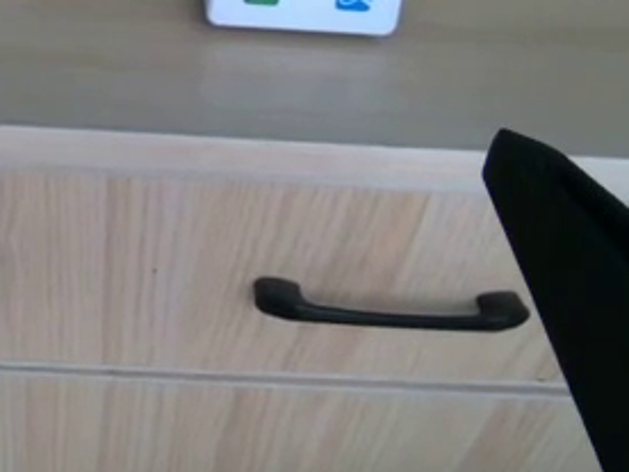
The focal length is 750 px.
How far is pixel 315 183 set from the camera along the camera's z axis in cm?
32.8

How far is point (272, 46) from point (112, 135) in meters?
0.115

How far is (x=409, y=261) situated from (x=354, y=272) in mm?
26

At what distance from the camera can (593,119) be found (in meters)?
0.373

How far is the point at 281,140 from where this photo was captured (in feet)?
1.015

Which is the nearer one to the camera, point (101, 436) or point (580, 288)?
point (580, 288)

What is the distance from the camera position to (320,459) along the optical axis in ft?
1.542

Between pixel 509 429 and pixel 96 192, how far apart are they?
28.9 centimetres

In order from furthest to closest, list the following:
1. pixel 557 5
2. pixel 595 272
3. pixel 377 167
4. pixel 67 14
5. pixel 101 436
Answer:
pixel 557 5 > pixel 101 436 > pixel 67 14 > pixel 377 167 > pixel 595 272

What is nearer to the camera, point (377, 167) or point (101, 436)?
point (377, 167)

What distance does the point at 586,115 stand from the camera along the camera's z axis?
377 mm

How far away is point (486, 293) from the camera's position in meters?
0.394

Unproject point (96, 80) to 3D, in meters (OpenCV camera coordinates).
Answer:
(-0.095, -0.068, 0.318)

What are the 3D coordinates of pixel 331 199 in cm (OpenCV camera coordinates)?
(0.7, -1.6, 33.8)

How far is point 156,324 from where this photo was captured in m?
0.373

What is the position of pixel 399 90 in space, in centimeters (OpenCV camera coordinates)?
(3.9, -6.8, 36.3)

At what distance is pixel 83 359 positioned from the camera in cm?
38.2

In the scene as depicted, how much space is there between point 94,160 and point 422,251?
15.9cm

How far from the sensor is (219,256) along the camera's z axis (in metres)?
0.349

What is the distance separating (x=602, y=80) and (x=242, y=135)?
203 mm

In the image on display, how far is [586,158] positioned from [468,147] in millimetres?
51

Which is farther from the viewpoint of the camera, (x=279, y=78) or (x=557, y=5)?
(x=557, y=5)

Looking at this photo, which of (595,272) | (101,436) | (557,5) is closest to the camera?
(595,272)
